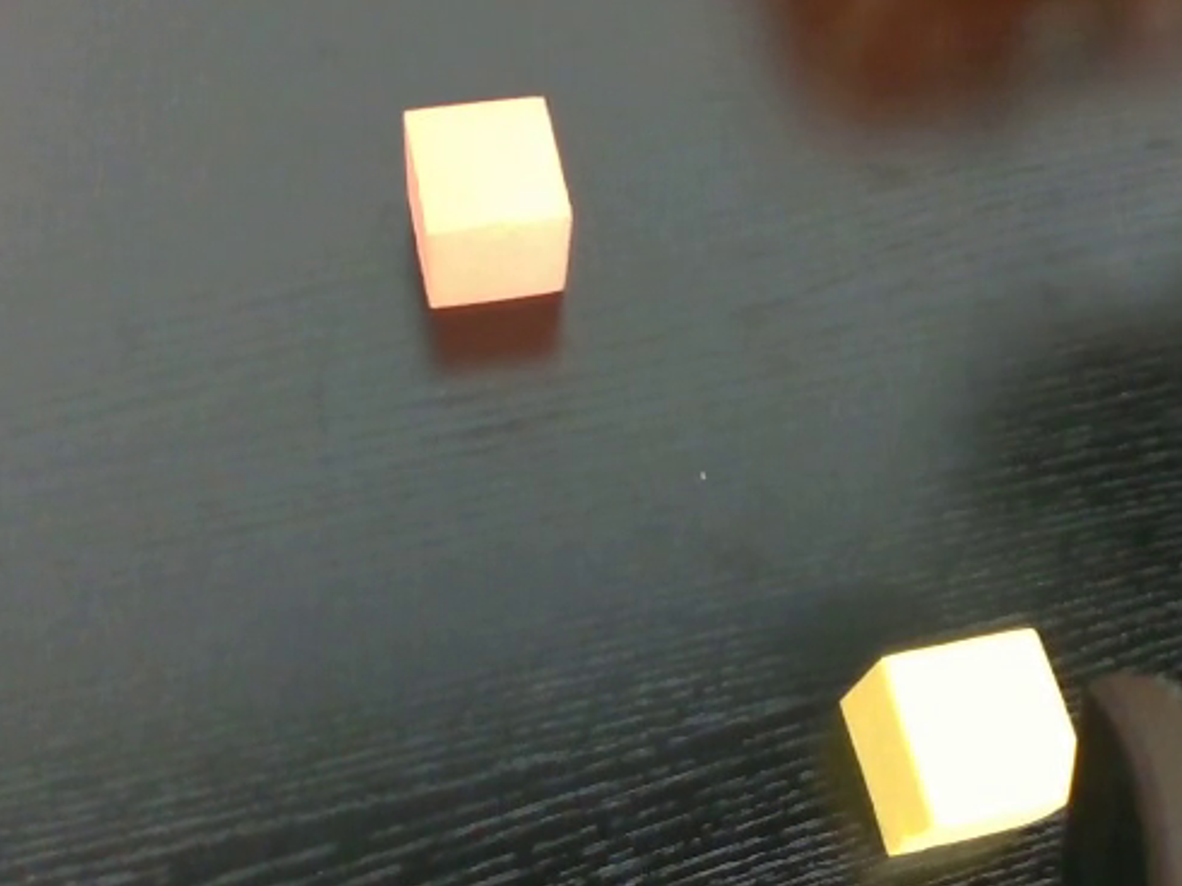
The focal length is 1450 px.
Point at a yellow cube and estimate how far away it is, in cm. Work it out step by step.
Position in the image: (956, 740)
Opposite edges: (938, 645), (986, 836)
Size in pixels = sqrt((986 - 938)^2 + (836 - 645)^2) = 197 px
Physical size: about 4.1 cm
Distance from the camera = focal length * physical size / size in pixels = 1450 * 4.1 / 197 = 30.2 cm
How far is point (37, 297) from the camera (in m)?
0.376
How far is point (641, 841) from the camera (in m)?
0.324
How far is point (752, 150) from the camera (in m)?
0.422
